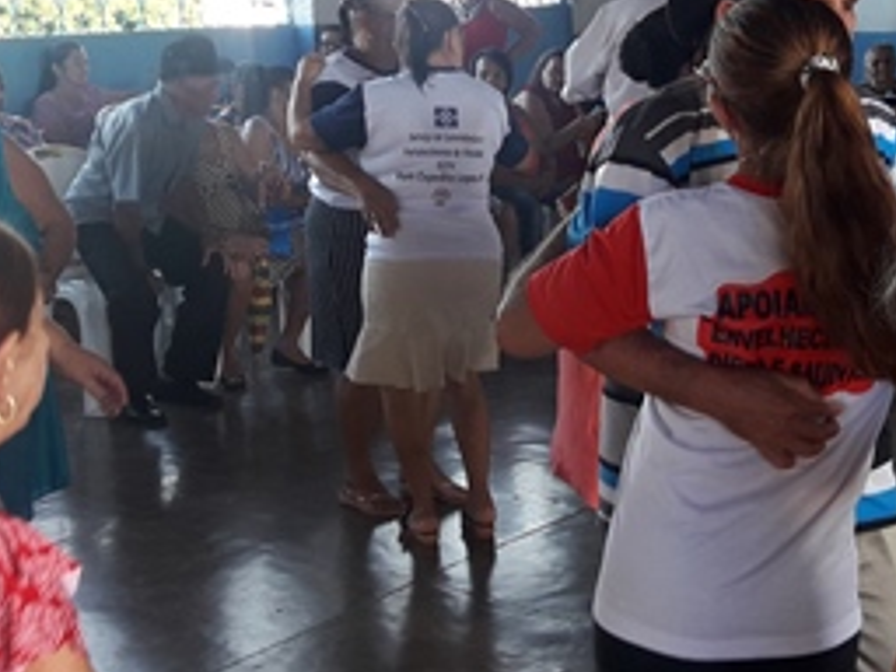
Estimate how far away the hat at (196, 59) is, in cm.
640.0
